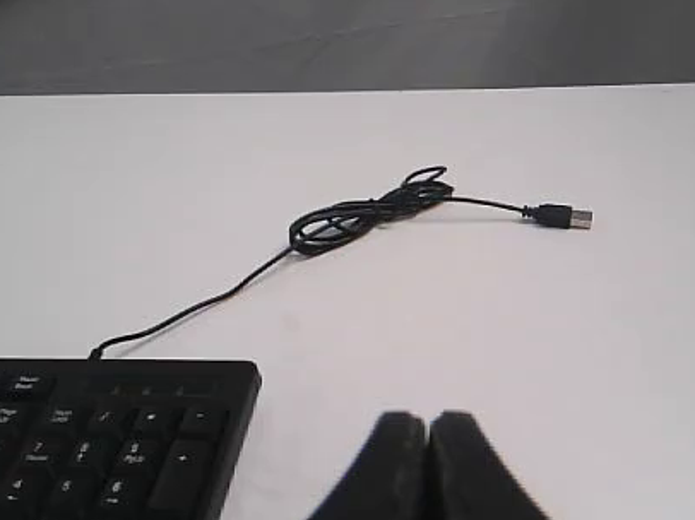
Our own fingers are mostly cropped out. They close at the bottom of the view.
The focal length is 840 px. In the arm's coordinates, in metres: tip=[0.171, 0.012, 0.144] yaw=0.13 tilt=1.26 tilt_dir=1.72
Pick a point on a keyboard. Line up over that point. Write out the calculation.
Keyboard: pixel (31, 503)
Going straight down, the gripper lands: below the image
Offset right in the image ~ -0.146 m
Offset up in the image ~ 0.122 m
Image right, in the arm's axes = (cos(yaw), sin(yaw)) = (cos(0.13), sin(0.13)) = (0.992, 0.130)
Image up, in the arm's axes = (-sin(yaw), cos(yaw)) = (-0.130, 0.992)
Move = offset right * image right + offset up * image up = -0.146 * (0.992, 0.130) + 0.122 * (-0.130, 0.992) = (-0.161, 0.102) m
Goal = tip + move = (0.171, 0.012) + (-0.161, 0.102) = (0.010, 0.114) m
Length of the move = sqrt((-0.161)**2 + 0.102**2) = 0.191 m
Lined up before moving (within 0.02 m)? 0.191 >= 0.02, so no
